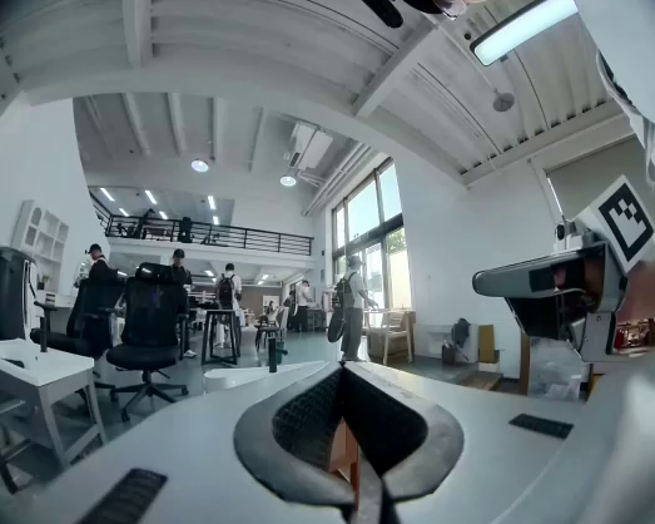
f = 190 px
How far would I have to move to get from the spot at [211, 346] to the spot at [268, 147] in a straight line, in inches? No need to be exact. About 251 in, straight-line.
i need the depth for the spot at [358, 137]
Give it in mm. The camera is 1688 mm from the spot at [358, 137].
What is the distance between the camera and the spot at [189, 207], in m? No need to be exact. Approximately 7.54 m.
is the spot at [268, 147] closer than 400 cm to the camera no
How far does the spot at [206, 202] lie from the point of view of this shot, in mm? Estimated at 7384 mm.
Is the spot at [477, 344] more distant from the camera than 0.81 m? yes
